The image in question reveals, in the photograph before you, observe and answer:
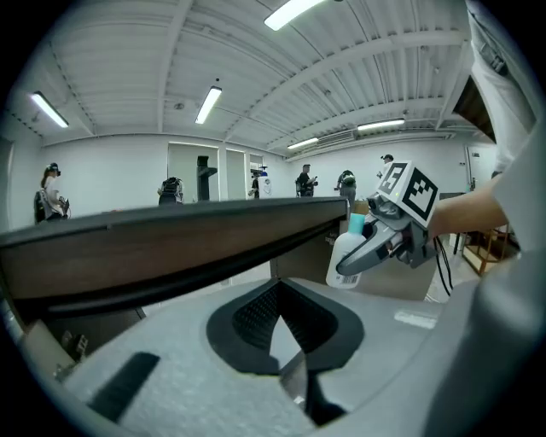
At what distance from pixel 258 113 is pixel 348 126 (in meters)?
2.755

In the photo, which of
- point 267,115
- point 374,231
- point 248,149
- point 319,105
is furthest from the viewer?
point 248,149

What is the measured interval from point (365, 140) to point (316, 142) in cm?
164.3

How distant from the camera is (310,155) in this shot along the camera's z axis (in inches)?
192.45

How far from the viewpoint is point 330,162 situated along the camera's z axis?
4434 millimetres

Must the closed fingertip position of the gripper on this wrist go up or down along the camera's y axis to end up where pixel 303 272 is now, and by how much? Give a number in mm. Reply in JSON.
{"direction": "down", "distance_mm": 248}

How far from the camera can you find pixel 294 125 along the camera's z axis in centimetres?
332.7

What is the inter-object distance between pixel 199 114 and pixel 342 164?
451.9 cm

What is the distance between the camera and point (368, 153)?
3.504 meters

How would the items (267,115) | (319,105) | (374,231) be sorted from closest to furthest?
1. (374,231)
2. (319,105)
3. (267,115)

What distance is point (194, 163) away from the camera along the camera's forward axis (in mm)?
3346

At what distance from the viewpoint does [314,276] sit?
600 mm

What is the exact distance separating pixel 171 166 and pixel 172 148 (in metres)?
0.515

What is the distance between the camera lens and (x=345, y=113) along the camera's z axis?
2534 mm

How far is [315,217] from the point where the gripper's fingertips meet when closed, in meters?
0.199

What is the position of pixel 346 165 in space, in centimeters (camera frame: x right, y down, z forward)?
(248.1, -183.2, 408.3)

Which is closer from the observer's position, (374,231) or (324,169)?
(374,231)

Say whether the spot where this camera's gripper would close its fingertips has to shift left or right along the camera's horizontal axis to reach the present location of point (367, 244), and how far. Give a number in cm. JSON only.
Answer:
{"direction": "right", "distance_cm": 12.7}

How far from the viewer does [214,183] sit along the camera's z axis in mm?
3878

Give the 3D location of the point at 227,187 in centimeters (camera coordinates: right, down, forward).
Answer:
(-166.4, -98.2, 410.5)

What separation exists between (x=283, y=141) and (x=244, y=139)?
137.2 centimetres

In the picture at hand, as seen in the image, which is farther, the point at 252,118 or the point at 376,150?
the point at 376,150

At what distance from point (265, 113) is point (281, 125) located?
710 mm

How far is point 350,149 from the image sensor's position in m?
3.895

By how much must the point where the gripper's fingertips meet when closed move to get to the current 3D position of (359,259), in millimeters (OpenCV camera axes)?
(112, 8, 54)

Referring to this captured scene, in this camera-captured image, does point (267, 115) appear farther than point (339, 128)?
No

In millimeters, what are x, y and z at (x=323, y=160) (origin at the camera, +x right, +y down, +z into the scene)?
(1800, -2148, 4579)
